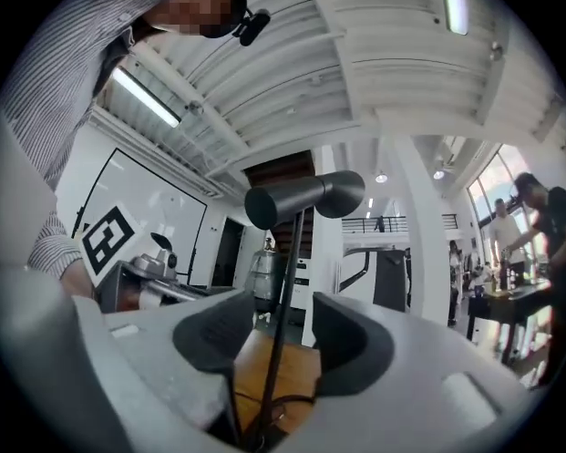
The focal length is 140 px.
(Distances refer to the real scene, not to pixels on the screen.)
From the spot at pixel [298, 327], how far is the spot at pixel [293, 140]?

2.46 meters

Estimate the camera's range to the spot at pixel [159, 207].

1.09 meters

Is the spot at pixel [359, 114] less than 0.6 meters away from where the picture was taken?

Nope

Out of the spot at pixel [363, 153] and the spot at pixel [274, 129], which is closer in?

The spot at pixel [274, 129]

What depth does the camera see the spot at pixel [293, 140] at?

1.63 meters

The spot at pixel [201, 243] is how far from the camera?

3.06 meters

